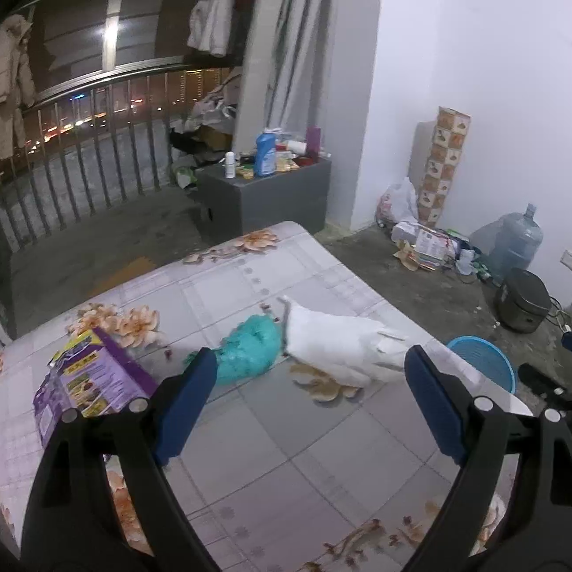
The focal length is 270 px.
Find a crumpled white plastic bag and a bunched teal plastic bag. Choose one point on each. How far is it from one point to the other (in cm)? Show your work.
Crumpled white plastic bag: at (337, 348), depth ≈ 32.8 cm
Bunched teal plastic bag: at (245, 348), depth ≈ 26.9 cm
Difference in the image plane ≈ 10.2 cm
Depth difference = 32.8 - 26.9 = 5.9 cm
Total distance = √(difference in the image plane² + depth difference²) = √(10.2² + 5.9²) = 11.8 cm
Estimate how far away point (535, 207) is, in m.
1.017
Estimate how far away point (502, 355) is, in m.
0.631
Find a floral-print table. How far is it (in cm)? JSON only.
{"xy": [267, 440], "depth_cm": 23.4}
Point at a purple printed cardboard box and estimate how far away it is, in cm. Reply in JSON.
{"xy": [91, 383], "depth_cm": 19.3}
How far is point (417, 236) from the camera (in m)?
1.349
